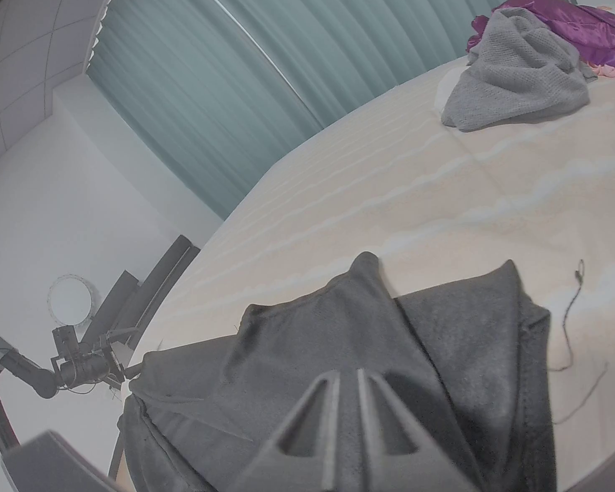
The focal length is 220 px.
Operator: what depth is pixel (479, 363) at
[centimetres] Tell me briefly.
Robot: From the lens, pixel (479, 363) is about 6.2 centimetres away.
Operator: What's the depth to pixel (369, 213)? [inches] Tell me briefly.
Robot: Pixel (369, 213) lies at roughly 8.0 inches from the camera.
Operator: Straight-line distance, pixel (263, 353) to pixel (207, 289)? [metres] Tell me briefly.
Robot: The vector from pixel (263, 353) to pixel (207, 289) has a length of 0.295 metres.
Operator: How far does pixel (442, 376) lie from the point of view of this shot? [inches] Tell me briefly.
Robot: The distance between the lens and pixel (442, 376) is 2.9 inches.
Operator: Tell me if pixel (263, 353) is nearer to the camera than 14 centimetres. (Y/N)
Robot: N.
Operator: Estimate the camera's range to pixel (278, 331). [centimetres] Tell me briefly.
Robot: Pixel (278, 331) has a depth from the camera of 17.8 centimetres.
